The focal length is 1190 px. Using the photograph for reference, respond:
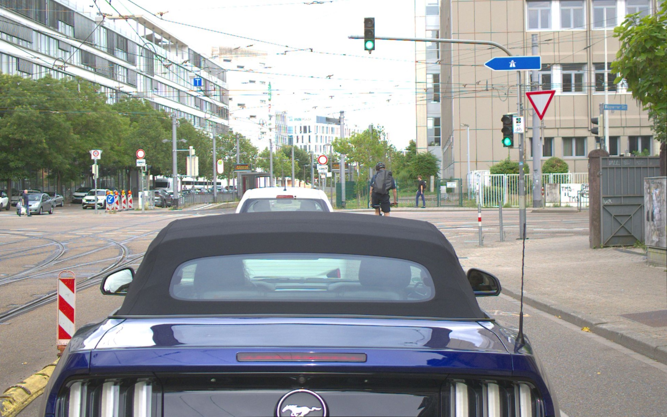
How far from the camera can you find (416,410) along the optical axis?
3615 millimetres

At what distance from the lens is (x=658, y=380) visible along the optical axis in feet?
31.5

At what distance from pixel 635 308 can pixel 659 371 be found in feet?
13.1

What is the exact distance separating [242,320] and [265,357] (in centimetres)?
39

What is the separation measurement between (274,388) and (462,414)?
22.9 inches

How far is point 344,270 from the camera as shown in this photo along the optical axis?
15.0 feet

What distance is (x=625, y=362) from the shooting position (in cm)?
1055

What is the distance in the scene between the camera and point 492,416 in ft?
12.2

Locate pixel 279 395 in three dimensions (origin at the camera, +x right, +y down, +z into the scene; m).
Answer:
(-0.16, 0.58, 3.67)

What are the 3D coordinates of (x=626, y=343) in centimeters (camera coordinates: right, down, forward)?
(289, 135, 1163)

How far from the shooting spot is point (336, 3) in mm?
27347

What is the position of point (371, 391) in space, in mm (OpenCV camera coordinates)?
(120, 546, 3496)

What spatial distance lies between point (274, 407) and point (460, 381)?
57 cm

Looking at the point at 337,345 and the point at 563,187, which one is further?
the point at 563,187

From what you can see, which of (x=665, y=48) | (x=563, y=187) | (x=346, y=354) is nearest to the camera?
(x=346, y=354)

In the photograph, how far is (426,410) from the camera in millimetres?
3599

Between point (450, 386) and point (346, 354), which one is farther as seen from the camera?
point (346, 354)

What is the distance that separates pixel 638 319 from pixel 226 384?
9945mm

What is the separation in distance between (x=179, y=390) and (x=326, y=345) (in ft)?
2.04

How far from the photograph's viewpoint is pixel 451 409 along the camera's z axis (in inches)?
145

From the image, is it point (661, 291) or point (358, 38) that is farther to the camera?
point (358, 38)

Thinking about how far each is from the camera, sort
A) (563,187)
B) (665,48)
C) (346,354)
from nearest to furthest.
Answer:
(346,354)
(665,48)
(563,187)

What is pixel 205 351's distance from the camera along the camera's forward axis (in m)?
3.82
